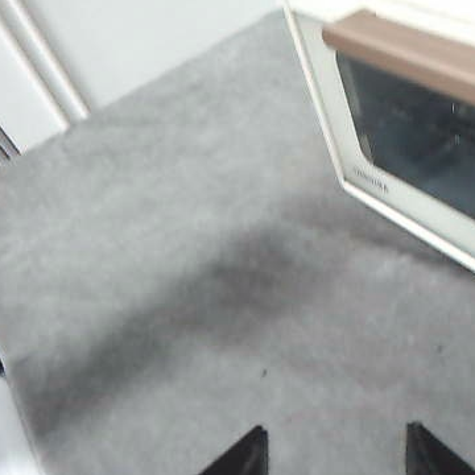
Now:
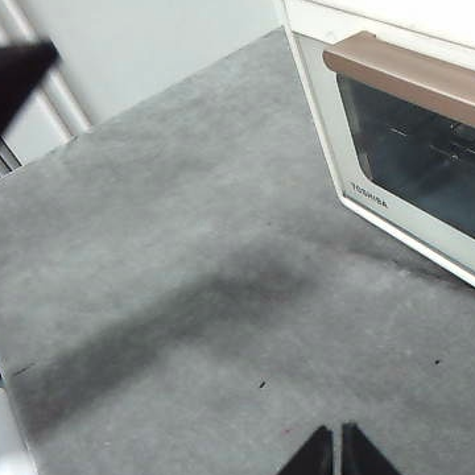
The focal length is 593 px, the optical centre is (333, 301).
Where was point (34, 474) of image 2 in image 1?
[38, 465]
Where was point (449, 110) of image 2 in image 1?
[448, 90]
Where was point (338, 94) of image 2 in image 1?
[338, 74]
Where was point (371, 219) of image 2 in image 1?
[372, 204]
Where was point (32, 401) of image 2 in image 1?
[33, 391]
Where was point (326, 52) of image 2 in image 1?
[325, 30]
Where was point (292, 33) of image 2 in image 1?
[291, 13]
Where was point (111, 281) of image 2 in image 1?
[111, 270]
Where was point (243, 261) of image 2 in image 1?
[243, 249]
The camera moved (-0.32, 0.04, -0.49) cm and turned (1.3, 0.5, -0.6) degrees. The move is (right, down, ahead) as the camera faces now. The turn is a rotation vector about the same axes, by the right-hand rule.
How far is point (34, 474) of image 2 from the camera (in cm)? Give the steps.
In image 1: (38, 465)
Lens distortion: small
Corrected for the turn = (38, 465) rotated by (-1.3, -0.5, 0.6) degrees = (28, 477)
Parallax in x = 28 - 34 = -6 px, too small to triangulate
Depth ≈ 41.8 cm
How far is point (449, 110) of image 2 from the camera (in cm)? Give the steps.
In image 1: (448, 90)
Lens distortion: small
Corrected for the turn = (448, 90) rotated by (-1.3, -0.5, 0.6) degrees = (444, 107)
Parallax in x = 444 - 449 = -5 px, too small to triangulate
Depth ≈ 28.6 cm
